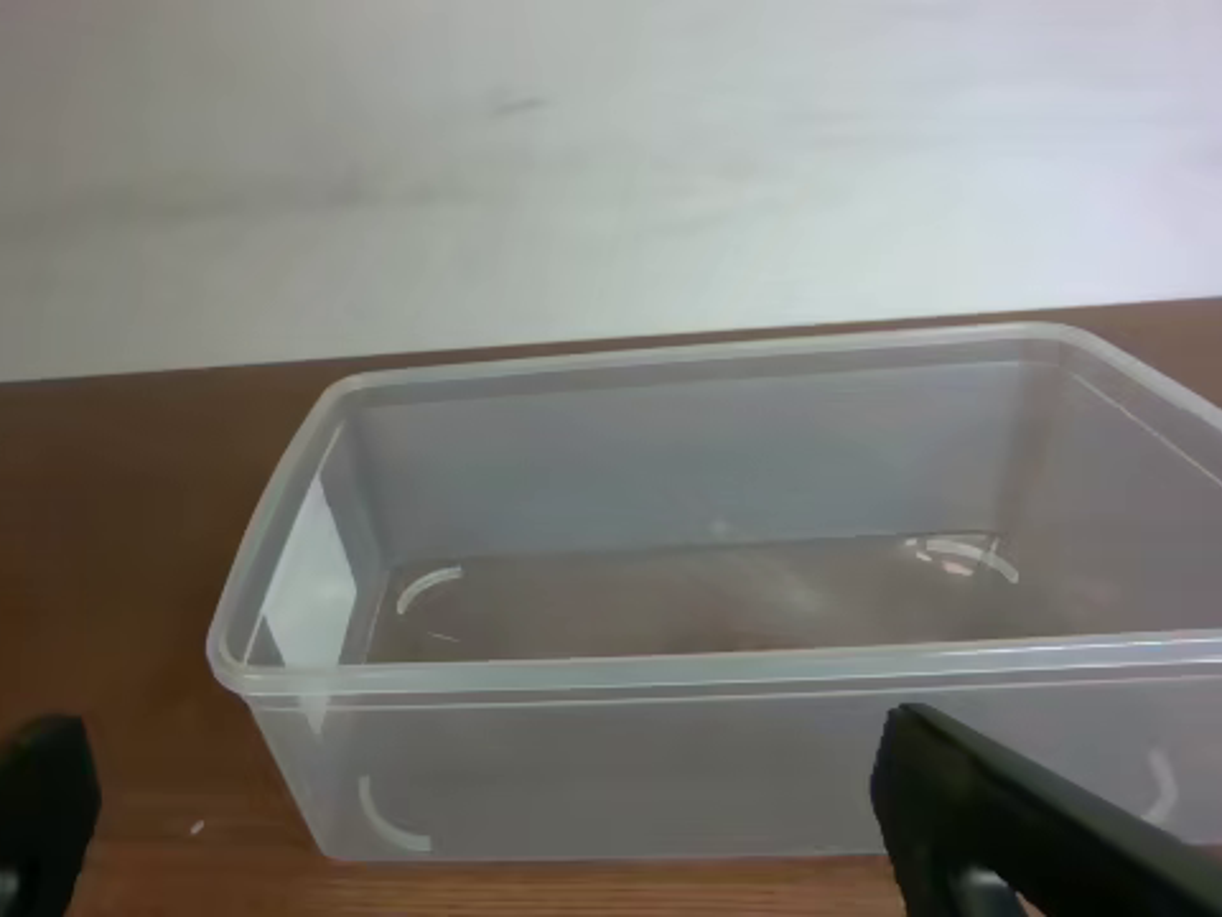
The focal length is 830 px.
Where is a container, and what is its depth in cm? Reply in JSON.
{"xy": [617, 569], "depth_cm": 39.5}
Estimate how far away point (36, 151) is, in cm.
59.6
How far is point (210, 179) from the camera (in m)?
0.595
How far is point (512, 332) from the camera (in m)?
0.635
